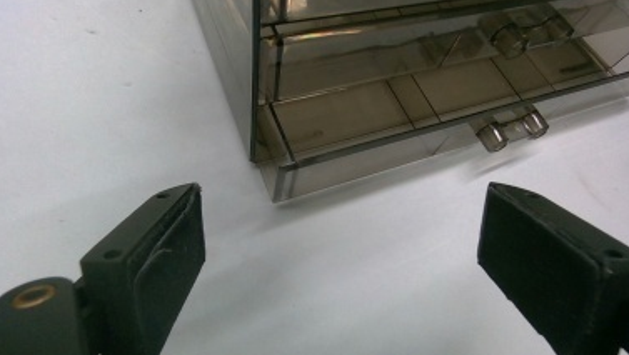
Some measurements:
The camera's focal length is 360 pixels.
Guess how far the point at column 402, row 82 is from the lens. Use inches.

7.7 inches.

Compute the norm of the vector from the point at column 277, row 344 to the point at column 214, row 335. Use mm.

23 millimeters.

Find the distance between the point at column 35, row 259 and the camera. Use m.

0.127 meters.

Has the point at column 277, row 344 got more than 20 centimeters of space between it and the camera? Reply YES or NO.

NO.

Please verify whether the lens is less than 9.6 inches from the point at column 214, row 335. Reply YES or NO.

YES.

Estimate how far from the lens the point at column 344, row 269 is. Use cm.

14.5 centimeters.

